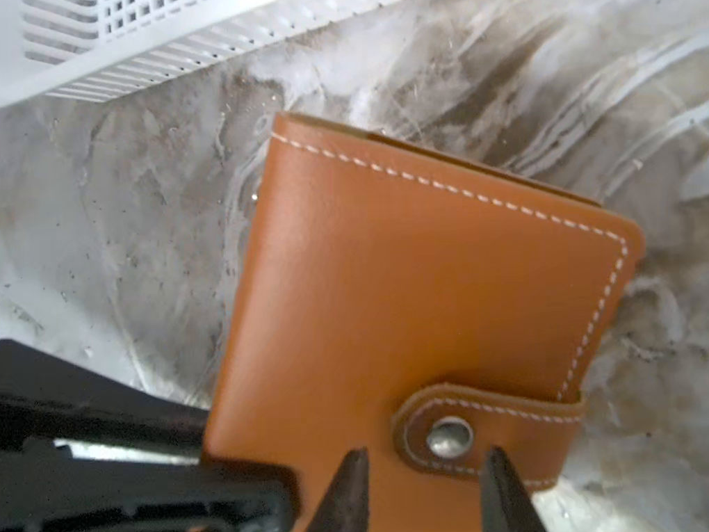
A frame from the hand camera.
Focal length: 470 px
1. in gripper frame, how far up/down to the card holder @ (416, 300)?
Up: 3.0 cm.
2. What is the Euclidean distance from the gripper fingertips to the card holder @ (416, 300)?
3.3 cm.
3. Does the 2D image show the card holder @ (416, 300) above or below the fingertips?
Above.
